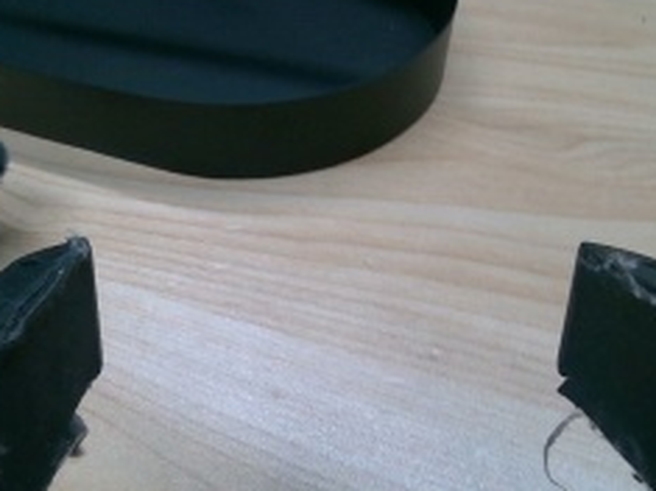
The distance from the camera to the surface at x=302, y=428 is 141 millimeters.
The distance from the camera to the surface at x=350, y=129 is 195 millimeters.
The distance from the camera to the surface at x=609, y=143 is 214 millimeters.
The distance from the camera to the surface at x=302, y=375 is 151 millimeters.
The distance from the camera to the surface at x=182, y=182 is 198 millimeters.
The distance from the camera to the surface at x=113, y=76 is 236 millimeters.
